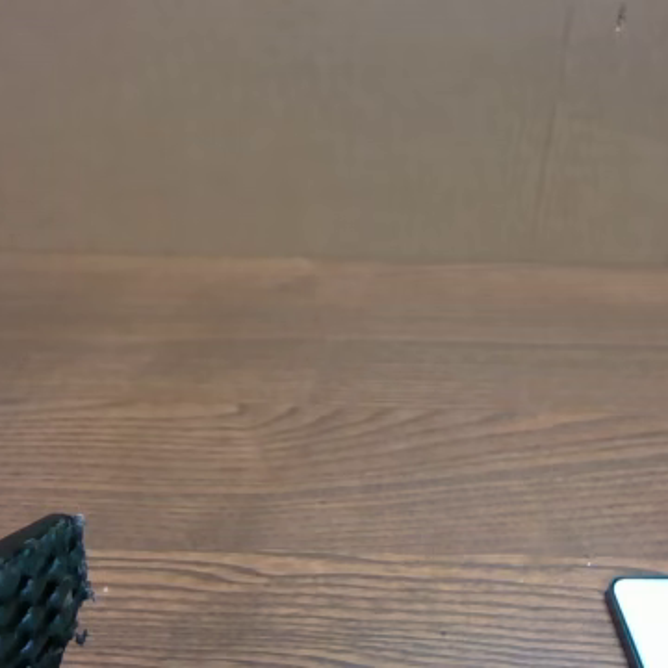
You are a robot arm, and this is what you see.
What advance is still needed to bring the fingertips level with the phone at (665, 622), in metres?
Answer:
0.109 metres from the fingertips.
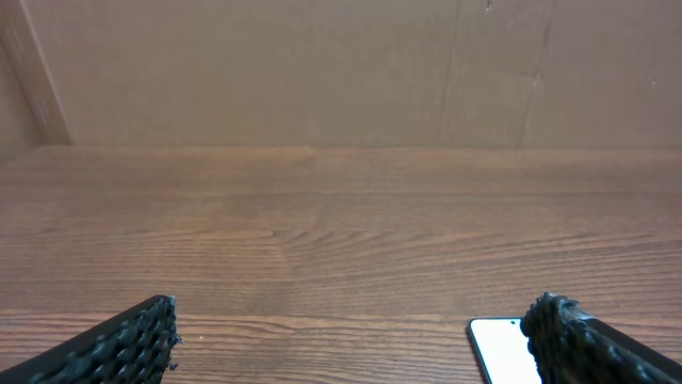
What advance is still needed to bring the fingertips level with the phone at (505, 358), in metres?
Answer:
0.107 metres from the fingertips.
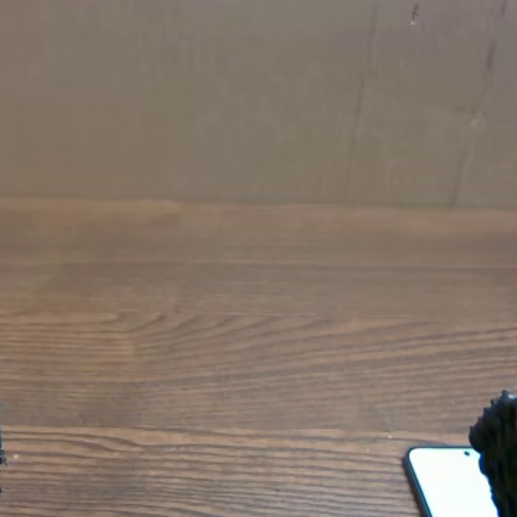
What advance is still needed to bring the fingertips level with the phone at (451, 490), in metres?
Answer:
0.104 metres from the fingertips.
